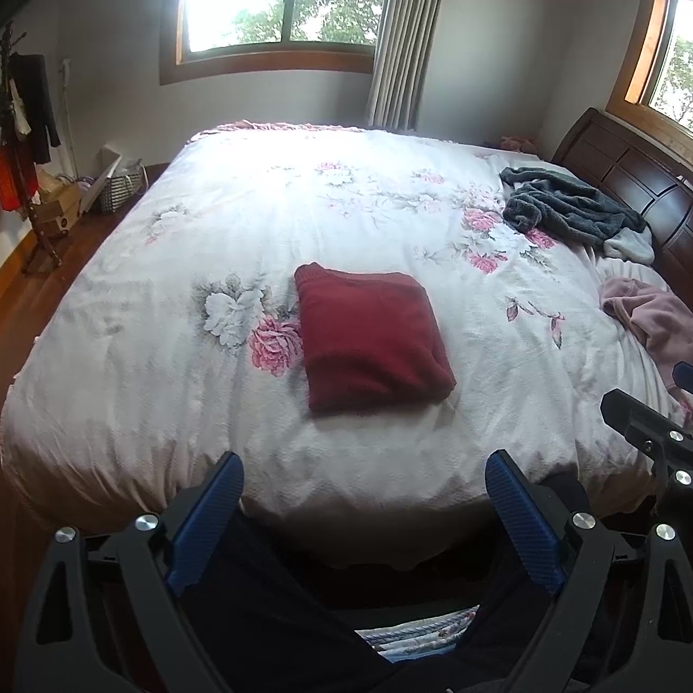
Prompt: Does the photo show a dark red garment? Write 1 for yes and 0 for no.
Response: 1

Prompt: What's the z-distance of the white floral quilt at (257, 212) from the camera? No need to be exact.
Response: 81cm

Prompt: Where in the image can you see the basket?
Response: (122, 186)

